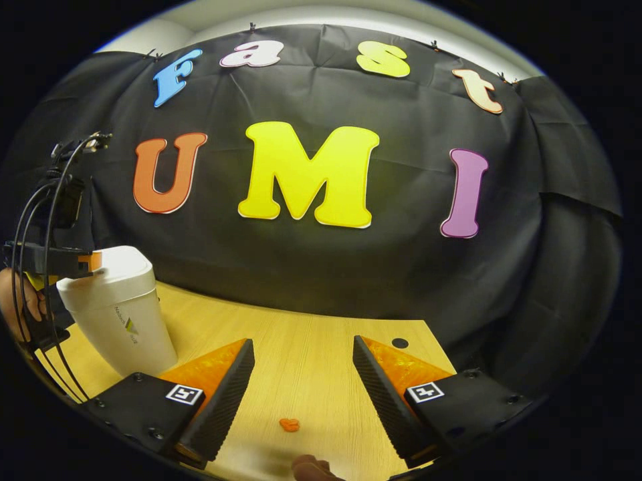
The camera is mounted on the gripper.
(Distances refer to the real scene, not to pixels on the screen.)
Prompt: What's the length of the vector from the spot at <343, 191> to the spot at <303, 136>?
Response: about 8.0 inches

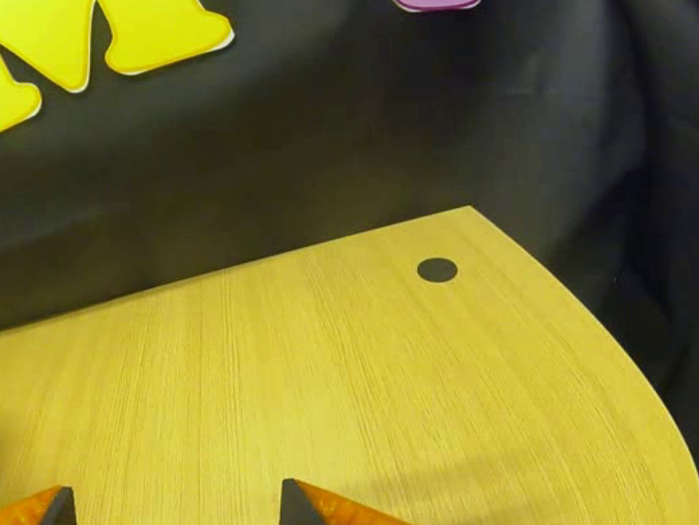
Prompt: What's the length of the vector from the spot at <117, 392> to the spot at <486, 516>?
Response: about 17.2 inches

